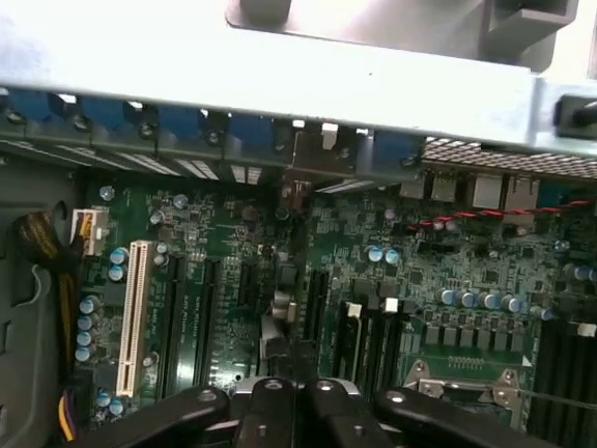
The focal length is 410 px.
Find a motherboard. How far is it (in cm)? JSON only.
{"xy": [418, 291], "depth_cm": 24.0}
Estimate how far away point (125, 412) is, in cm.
23.4
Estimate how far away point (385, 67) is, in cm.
8.5
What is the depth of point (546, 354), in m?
0.244
